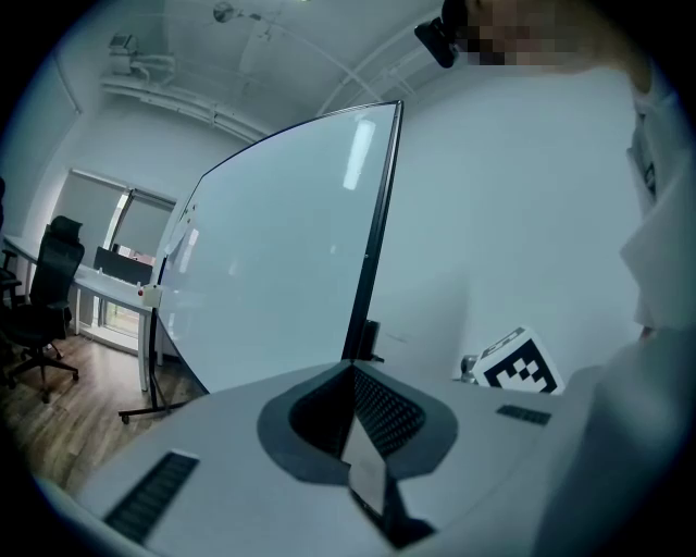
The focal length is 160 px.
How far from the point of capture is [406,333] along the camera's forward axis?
674 mm

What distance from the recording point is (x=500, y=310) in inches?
16.73

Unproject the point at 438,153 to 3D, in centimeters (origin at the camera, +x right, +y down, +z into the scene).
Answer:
(53.8, -73.9, 77.1)

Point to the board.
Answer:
[283,262]

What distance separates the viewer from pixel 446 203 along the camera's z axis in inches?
26.79

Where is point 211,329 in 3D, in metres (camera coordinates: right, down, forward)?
(-0.494, 0.187, 0.475)

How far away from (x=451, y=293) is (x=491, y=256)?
20.4 centimetres

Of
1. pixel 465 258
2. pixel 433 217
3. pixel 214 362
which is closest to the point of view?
pixel 214 362

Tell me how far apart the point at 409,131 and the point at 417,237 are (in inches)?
41.04

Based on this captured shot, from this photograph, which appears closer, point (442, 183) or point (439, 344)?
point (439, 344)

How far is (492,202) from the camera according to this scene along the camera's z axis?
0.514m

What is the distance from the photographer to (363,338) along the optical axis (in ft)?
0.682

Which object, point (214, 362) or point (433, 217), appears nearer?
point (214, 362)

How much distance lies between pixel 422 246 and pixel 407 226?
164 mm

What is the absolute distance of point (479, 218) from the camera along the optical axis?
551 mm

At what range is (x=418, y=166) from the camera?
872mm

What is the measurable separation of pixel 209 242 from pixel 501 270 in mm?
1153

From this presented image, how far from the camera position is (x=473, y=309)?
0.497 meters
